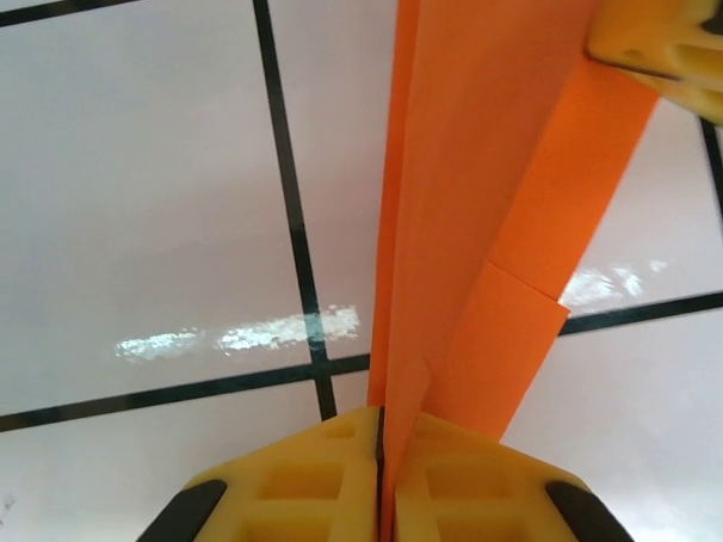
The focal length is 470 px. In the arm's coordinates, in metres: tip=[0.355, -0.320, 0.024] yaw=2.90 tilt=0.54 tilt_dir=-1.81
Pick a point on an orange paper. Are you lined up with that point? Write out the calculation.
Orange paper: pixel (477, 184)
Going straight down, the gripper lands at: (386, 411)
Gap right in the image ≈ 0.016 m
Gap up in the image ≈ 0.047 m
Image right, in the arm's axes = (cos(yaw), sin(yaw)) = (cos(2.90), sin(2.90)) = (-0.971, 0.239)
Image up, in the arm's axes = (-sin(yaw), cos(yaw)) = (-0.239, -0.971)
Move = gap right × image right + gap up × image up = 0.016 × (-0.971, 0.239) + 0.047 × (-0.239, -0.971) = (-0.027, -0.042) m
Target = tip + move = (0.355, -0.320) + (-0.027, -0.042) = (0.328, -0.362) m
Distance to move = √((-0.027)² + (-0.042)²) = 0.050 m
Lined up (within 0.02 m)? 0.050 ≥ 0.02, so no
